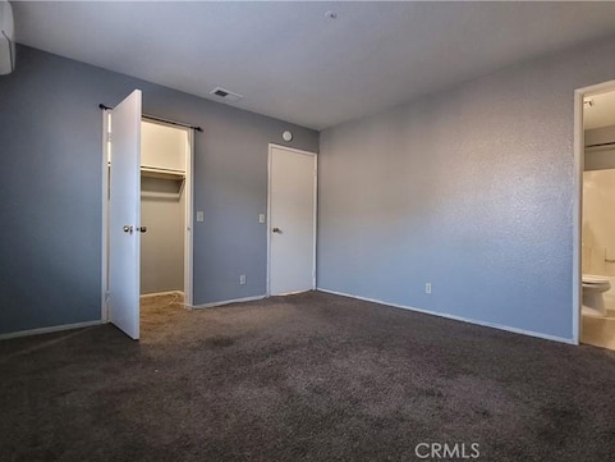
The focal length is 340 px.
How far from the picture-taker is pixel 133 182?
9.50 feet

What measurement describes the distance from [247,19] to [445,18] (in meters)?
1.42

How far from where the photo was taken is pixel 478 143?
3187 millimetres

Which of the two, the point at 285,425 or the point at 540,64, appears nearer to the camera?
the point at 285,425

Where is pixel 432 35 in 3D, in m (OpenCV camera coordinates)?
(0.97, -1.51, 2.51)

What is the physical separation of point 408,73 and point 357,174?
5.23 ft

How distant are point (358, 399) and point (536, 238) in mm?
2160

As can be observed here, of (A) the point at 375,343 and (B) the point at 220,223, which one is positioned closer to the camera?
(A) the point at 375,343

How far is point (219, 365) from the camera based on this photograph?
7.61 ft

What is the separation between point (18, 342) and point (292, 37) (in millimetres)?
3221

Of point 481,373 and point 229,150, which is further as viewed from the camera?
point 229,150

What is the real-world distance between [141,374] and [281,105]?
10.6ft

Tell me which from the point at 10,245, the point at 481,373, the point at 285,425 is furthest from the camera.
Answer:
the point at 10,245

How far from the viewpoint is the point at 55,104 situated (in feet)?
10.5

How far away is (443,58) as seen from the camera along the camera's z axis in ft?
9.36

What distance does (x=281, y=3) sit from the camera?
228 cm

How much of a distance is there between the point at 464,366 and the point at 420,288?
1.57 meters

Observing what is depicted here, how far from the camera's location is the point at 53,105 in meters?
3.19

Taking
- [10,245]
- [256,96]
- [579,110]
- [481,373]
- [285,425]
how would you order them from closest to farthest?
[285,425]
[481,373]
[579,110]
[10,245]
[256,96]

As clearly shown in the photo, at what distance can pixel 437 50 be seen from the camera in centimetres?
273

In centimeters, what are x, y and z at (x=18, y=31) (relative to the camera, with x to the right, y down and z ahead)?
(-222, -155, 285)

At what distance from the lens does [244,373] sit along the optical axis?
7.18ft

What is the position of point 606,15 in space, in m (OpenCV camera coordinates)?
(2.09, -1.50, 2.16)
